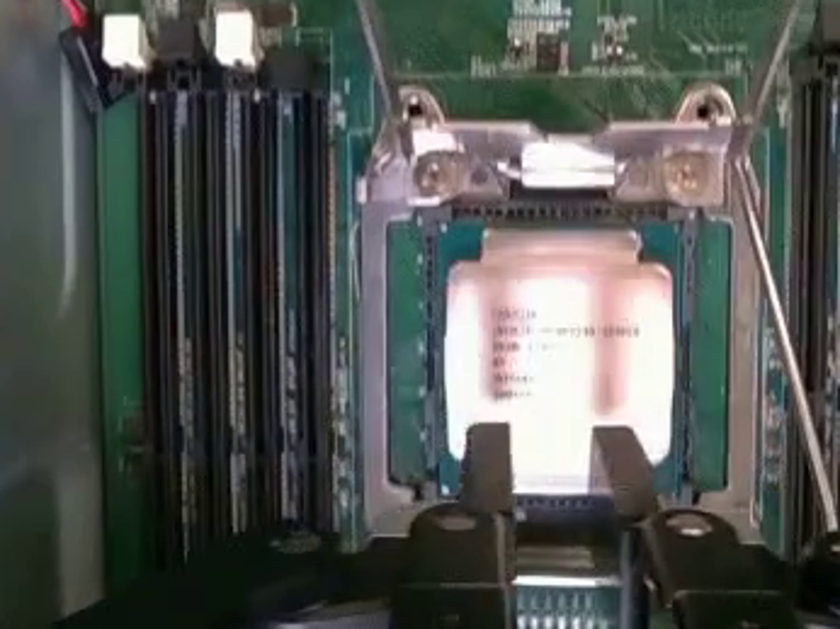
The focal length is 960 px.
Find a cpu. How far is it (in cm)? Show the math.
Pixel: (557, 365)
Edge pixels: (558, 231), (558, 494)
Span in the image = 494 - 231 = 263 px
Physical span ≈ 5.0 cm
Distance from the camera = focal length × physical span / span in the image = 960 × 5.0 / 263 = 18.3 cm
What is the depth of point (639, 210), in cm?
18.0
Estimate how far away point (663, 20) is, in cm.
18.3
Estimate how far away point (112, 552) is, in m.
0.195
